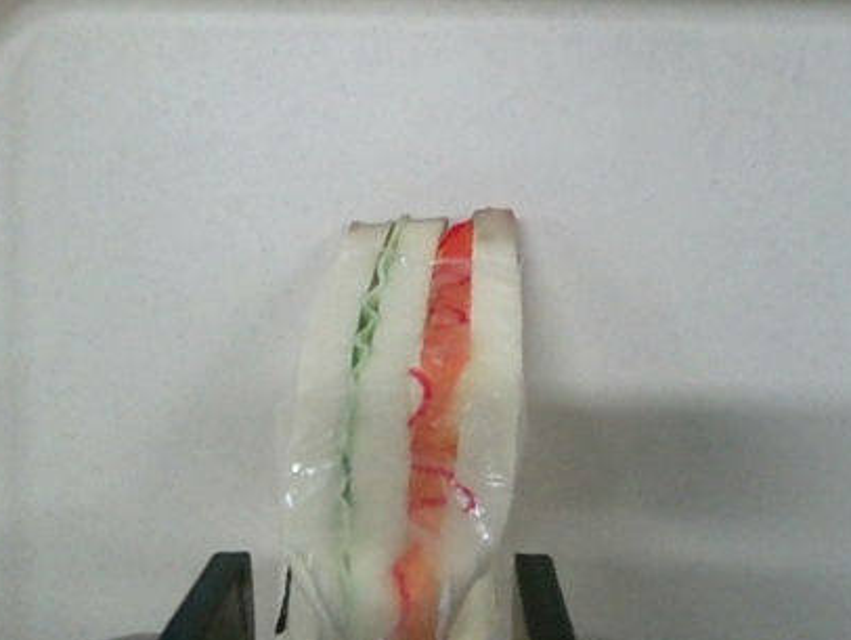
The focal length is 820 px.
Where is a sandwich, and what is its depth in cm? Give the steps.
Pixel: (399, 508)
Edge pixels: (284, 516), (508, 516)
Size in the image = 508 - 284 = 224 px
True size ≈ 4.6 cm
Distance from the camera = focal length × true size / size in the image = 820 × 4.6 / 224 = 16.8 cm
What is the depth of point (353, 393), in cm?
17.1
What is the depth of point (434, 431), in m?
0.17
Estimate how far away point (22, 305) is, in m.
0.23
